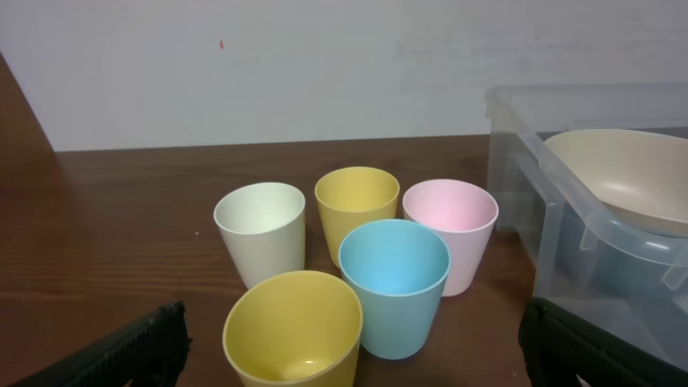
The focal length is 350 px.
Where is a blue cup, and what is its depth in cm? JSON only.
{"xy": [392, 282], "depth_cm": 29.0}
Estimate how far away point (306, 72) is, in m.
0.550
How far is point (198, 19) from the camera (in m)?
0.510
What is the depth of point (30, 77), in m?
0.561
